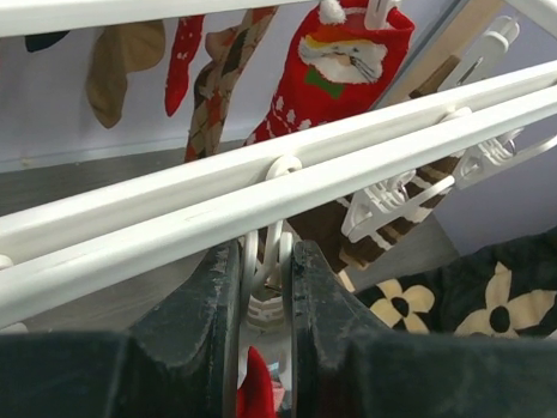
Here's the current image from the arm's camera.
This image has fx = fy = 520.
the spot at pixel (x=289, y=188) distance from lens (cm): 12.7
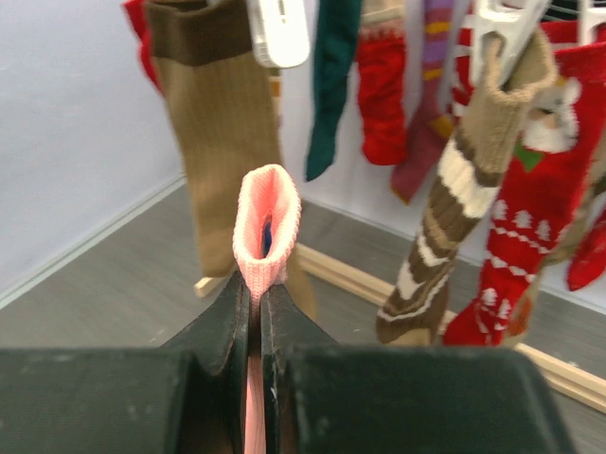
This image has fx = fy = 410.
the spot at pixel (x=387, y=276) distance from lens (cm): 64.2
